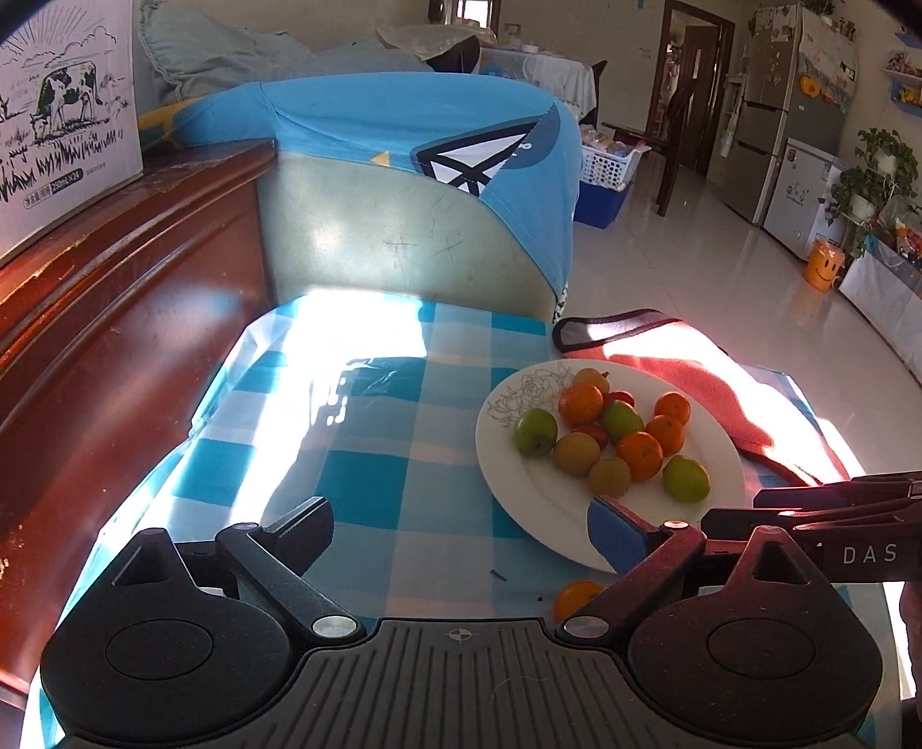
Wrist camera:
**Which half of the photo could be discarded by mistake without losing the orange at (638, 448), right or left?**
Left.

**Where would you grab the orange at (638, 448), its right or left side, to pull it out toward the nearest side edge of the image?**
Right.

